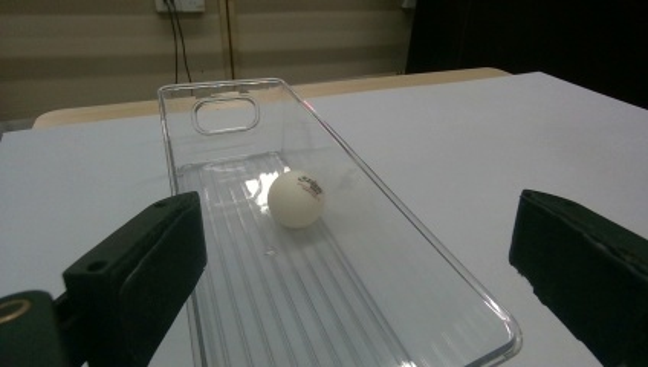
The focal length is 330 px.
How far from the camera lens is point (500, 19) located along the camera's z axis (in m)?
1.17

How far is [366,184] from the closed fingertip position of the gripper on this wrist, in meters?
0.08

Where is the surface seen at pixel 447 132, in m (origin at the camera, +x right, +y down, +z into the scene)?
(0.145, -0.061, 0.392)

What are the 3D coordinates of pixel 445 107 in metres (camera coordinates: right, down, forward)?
(0.165, -0.103, 0.450)

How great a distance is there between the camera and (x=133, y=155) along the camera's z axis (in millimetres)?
309

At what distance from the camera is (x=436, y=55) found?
4.638 feet

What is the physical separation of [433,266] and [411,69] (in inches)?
59.71

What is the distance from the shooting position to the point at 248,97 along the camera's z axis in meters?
0.29

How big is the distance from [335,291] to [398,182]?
13.2 cm

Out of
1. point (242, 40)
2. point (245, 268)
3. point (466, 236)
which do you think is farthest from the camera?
point (242, 40)

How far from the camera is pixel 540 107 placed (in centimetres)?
47.5

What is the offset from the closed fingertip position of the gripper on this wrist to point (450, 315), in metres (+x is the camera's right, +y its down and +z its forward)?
(0.046, 0.051, 0.033)

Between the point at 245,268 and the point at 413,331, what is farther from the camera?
the point at 245,268

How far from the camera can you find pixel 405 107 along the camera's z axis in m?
0.44

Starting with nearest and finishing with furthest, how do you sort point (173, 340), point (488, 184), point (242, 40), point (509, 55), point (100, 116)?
point (173, 340) → point (488, 184) → point (100, 116) → point (509, 55) → point (242, 40)

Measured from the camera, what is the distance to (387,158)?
13.17 inches

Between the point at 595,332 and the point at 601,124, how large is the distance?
1.671 ft

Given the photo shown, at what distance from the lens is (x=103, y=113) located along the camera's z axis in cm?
42.3

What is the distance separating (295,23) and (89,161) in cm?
139.4

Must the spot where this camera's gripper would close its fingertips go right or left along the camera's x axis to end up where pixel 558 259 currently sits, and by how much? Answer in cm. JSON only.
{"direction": "right", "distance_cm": 4.1}

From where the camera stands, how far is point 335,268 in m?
0.22

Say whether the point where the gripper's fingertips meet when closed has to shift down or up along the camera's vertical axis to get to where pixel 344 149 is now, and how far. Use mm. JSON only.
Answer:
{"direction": "up", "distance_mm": 29}

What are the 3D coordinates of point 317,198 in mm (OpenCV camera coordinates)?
(-5, 9, 222)

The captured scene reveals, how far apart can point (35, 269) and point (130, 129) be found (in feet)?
0.60

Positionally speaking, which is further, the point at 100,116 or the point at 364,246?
the point at 100,116

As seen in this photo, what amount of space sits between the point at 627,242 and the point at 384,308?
0.15m

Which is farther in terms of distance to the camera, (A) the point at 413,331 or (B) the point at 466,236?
(B) the point at 466,236
